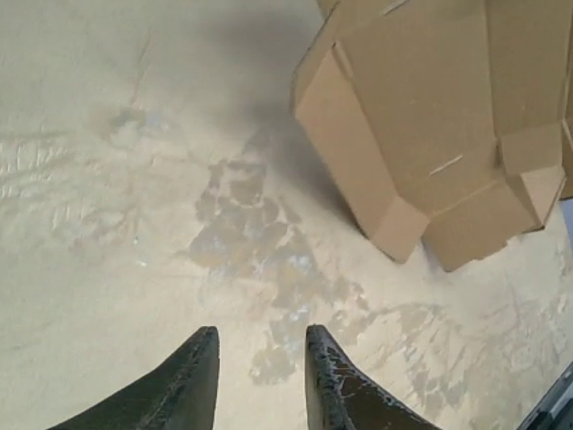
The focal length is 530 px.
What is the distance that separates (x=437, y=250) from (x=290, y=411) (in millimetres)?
220

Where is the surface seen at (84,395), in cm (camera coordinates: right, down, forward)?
(-9.8, 8.7, 24.7)

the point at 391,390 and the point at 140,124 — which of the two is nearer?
the point at 140,124

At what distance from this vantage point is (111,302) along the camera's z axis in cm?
26.7

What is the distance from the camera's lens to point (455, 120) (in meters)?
0.364

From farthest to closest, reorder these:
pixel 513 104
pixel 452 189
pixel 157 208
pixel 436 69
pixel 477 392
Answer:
1. pixel 477 392
2. pixel 452 189
3. pixel 513 104
4. pixel 436 69
5. pixel 157 208

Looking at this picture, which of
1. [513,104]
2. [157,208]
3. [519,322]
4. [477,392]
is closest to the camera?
[157,208]

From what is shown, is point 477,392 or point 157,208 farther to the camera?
point 477,392

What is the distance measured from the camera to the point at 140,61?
1.025 feet

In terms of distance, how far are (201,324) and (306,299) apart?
0.289 ft

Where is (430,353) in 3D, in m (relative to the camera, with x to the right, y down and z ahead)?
(0.127, 0.122, 0.451)

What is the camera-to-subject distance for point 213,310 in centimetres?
30.9

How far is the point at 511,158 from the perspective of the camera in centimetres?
39.8

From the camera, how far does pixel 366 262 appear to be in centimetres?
41.6

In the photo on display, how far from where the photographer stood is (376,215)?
1.333ft

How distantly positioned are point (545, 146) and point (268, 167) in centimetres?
20.9

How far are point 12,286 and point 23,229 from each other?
2.7cm

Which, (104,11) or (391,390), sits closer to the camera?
(104,11)

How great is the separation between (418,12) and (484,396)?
1.231ft

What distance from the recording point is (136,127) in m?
0.301

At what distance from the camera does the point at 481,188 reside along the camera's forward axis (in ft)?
1.403

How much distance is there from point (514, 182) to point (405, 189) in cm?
8.8

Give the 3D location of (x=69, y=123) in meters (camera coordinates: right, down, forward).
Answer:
(-0.112, -0.047, 0.274)
